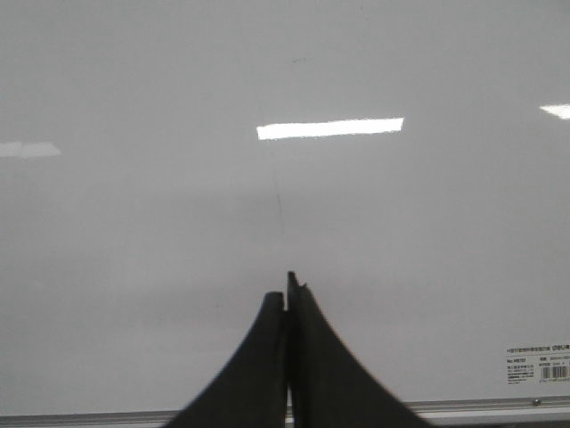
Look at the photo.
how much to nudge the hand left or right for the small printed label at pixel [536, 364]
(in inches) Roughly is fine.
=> right 7
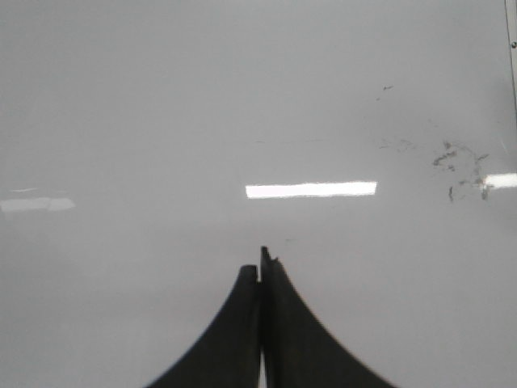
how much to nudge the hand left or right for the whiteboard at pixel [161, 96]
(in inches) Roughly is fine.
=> left 4
